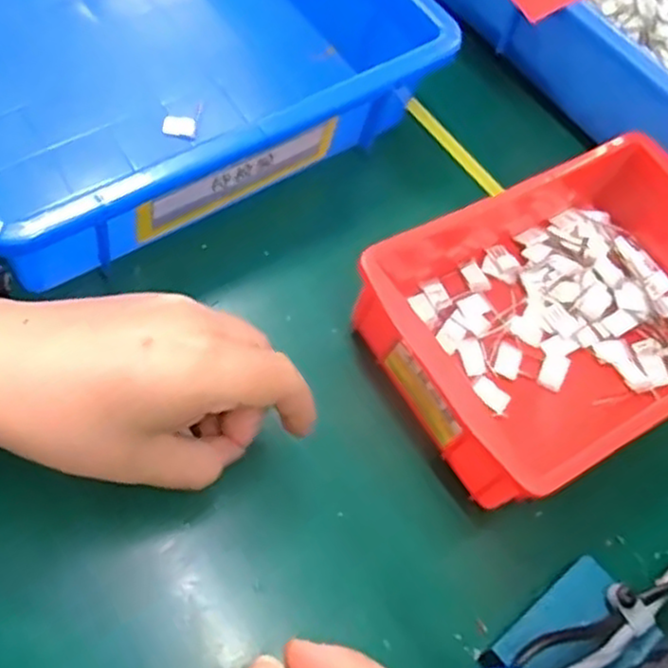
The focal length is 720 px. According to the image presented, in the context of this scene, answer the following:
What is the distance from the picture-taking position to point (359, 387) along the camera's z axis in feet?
1.286

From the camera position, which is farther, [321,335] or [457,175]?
[457,175]

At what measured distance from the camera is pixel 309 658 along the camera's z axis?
0.244 m

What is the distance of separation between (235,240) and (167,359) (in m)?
0.165

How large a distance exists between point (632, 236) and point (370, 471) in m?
0.214

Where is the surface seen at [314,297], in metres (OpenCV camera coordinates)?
(-0.013, -0.021, 0.408)

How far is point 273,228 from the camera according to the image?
41.9 centimetres

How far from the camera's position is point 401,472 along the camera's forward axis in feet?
1.232

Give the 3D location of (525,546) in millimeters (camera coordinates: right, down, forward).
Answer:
(88, 100, 369)

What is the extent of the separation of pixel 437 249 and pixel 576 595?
174 millimetres

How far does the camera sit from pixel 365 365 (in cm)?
39.7

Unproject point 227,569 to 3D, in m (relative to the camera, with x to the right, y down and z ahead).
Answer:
(-0.050, 0.106, 0.332)

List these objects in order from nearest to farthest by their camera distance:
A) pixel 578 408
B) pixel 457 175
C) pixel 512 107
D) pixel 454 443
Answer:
pixel 454 443 < pixel 578 408 < pixel 457 175 < pixel 512 107

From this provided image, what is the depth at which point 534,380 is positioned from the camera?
403mm

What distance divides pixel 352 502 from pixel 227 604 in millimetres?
77

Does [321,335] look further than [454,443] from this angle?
Yes

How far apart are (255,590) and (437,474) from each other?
0.108 metres

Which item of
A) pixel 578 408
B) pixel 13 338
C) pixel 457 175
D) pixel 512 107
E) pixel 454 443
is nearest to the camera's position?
pixel 13 338

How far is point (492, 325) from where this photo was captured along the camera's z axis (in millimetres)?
412

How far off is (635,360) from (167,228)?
26.3 centimetres

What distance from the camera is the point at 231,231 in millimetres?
411

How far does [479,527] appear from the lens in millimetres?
371

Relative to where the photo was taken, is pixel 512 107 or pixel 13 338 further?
pixel 512 107
